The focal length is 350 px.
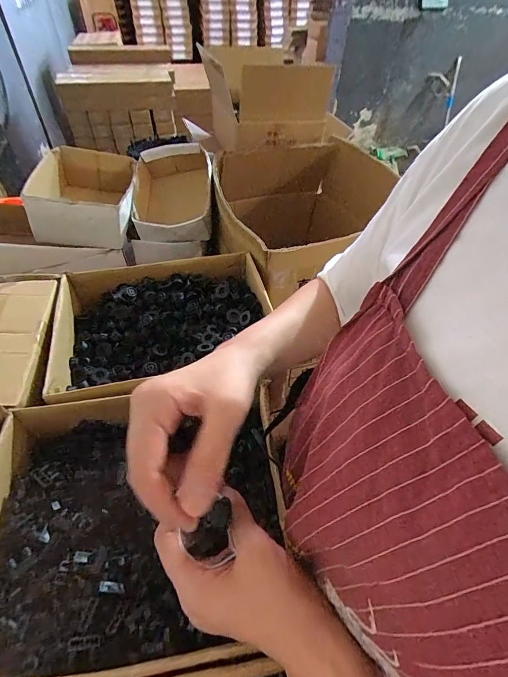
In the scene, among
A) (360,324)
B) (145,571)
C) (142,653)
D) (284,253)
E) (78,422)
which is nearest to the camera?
(360,324)

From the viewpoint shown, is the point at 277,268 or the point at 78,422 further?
the point at 277,268

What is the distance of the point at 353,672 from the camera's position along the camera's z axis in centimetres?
20.4

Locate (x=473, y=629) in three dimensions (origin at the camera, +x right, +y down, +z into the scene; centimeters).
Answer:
(8.7, 11.5, 13.8)

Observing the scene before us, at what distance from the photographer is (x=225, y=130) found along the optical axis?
104.9 cm

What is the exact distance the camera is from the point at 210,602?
21.9 centimetres

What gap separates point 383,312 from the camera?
21.0cm

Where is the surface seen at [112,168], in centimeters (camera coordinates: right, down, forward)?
(-32.9, -39.6, 81.3)

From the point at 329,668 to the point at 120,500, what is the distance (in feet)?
0.92

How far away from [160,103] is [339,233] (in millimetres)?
1523

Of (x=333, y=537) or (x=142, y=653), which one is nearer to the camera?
(x=333, y=537)

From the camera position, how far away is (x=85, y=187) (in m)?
0.83

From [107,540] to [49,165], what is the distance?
0.78m

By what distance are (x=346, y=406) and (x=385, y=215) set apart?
171mm

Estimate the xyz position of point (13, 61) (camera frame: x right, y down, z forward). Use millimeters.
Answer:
(-1281, -1475, 1862)

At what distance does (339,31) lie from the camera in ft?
6.74

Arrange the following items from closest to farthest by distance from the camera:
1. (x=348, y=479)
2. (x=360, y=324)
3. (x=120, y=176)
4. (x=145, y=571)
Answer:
1. (x=348, y=479)
2. (x=360, y=324)
3. (x=145, y=571)
4. (x=120, y=176)

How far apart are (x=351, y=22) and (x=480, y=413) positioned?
2725mm

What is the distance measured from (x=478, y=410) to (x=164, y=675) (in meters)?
0.30

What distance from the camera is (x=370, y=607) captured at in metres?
0.18

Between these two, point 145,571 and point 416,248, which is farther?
point 145,571

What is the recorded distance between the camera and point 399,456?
0.18 metres

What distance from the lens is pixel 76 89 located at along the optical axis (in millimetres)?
1834
